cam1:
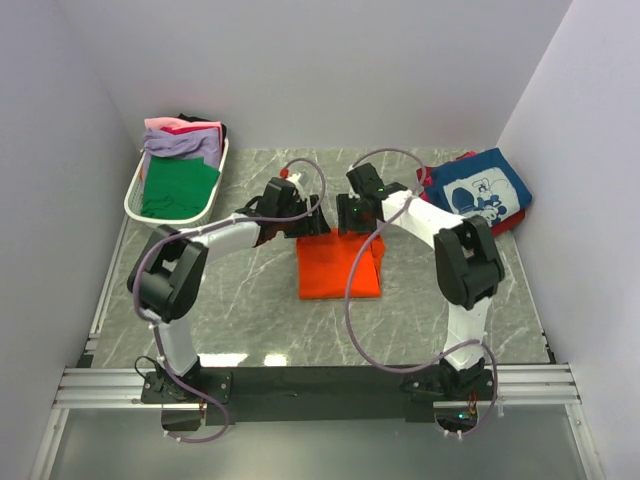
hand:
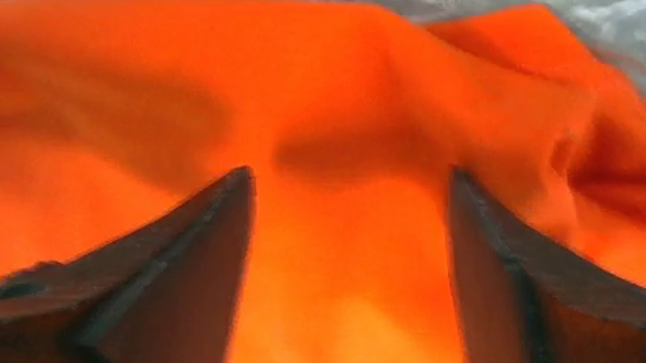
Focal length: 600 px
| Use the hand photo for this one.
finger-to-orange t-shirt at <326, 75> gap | 1.1 in |
